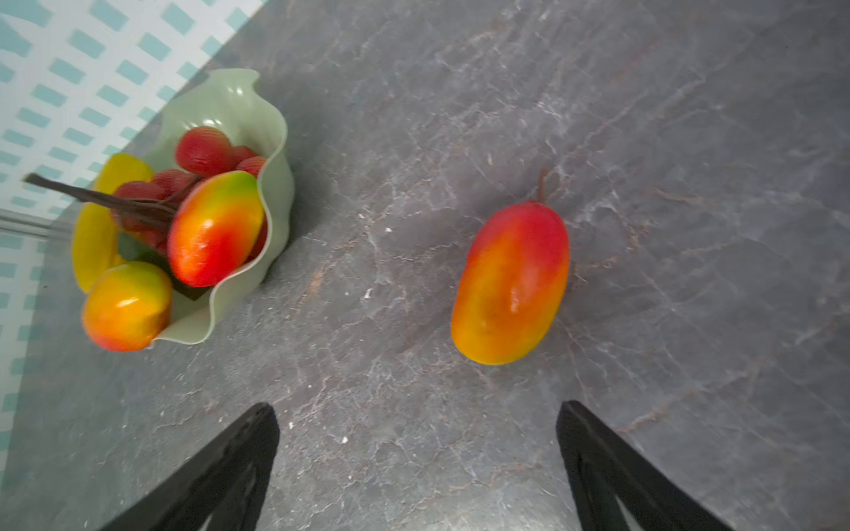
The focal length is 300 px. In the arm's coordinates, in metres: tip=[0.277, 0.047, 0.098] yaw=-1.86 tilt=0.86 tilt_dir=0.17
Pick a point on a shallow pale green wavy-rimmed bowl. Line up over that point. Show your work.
Shallow pale green wavy-rimmed bowl: at (222, 104)
Spot straight below the gripper: (492, 392)
Offset right in the image ≈ -0.229 m
Offset up in the image ≈ 0.230 m
Image right, in the arm's axes = (cos(yaw), sin(yaw)) = (cos(-1.86), sin(-1.86)) = (-0.285, -0.958)
Image up, in the arm's axes = (-sin(yaw), cos(yaw)) = (0.958, -0.285)
Move = offset right × image right + offset up × image up = -0.229 × (-0.285, -0.958) + 0.230 × (0.958, -0.285) = (0.286, 0.154) m
Goal = tip + move = (0.277, 0.047) + (0.286, 0.154) = (0.563, 0.201) m
Distance to move = √(0.286² + 0.154²) = 0.325 m
Lined up already (within 0.02 m)? 0.325 ≥ 0.02, so no
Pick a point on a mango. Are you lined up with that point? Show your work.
Mango: at (219, 218)
Spot straight below the gripper: (492, 392)
Offset right in the image ≈ -0.156 m
Offset up in the image ≈ 0.100 m
Image right, in the arm's axes = (cos(yaw), sin(yaw)) = (cos(-1.86), sin(-1.86)) = (-0.285, -0.958)
Image up, in the arm's axes = (-sin(yaw), cos(yaw)) = (0.958, -0.285)
Move = offset right × image right + offset up × image up = -0.156 × (-0.285, -0.958) + 0.100 × (0.958, -0.285) = (0.140, 0.121) m
Goal = tip + move = (0.277, 0.047) + (0.140, 0.121) = (0.417, 0.168) m
Distance to move = √(0.140² + 0.121²) = 0.185 m
Lined up (within 0.02 m)? 0.185 ≥ 0.02, so no
